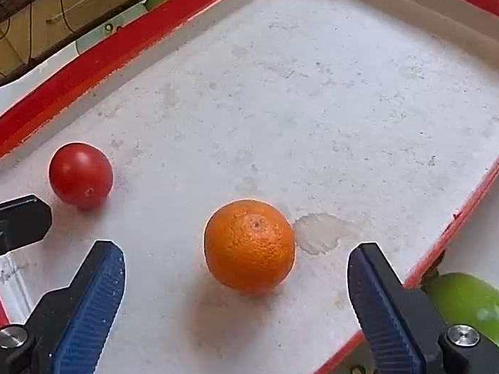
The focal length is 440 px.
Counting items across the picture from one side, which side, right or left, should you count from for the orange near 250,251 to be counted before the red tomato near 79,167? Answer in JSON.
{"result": "right"}

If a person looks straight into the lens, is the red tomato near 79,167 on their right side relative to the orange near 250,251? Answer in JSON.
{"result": "yes"}

